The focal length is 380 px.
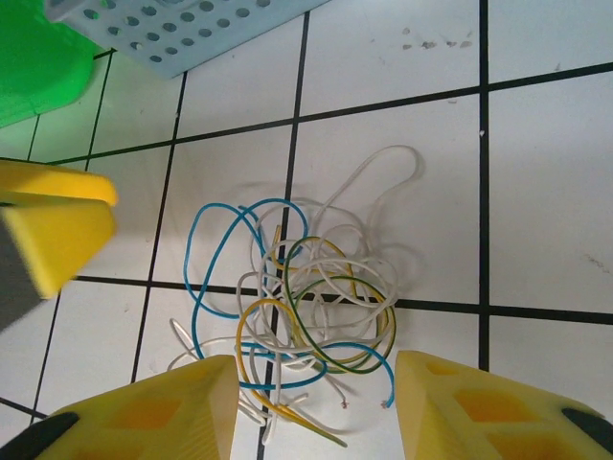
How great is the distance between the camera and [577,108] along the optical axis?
153 millimetres

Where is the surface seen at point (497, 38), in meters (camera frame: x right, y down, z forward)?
(0.089, -0.091, 0.175)

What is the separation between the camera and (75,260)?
13.8cm

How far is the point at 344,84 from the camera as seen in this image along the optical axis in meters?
0.209

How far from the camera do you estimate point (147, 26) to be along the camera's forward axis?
228 mm

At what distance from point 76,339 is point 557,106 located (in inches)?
12.68

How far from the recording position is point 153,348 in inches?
9.20

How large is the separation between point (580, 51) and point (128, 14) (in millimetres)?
231

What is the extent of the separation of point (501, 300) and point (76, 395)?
10.76 inches

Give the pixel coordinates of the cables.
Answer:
[306,307]

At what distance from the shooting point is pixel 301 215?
0.201 meters

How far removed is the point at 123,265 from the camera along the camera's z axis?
0.264 meters

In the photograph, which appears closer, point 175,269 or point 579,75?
point 579,75

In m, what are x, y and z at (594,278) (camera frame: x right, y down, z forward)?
(0.107, 0.016, 0.139)

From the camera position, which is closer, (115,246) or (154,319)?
(154,319)

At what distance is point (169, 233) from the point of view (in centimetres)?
24.9

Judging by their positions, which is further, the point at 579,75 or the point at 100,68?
the point at 100,68

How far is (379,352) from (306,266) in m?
0.051
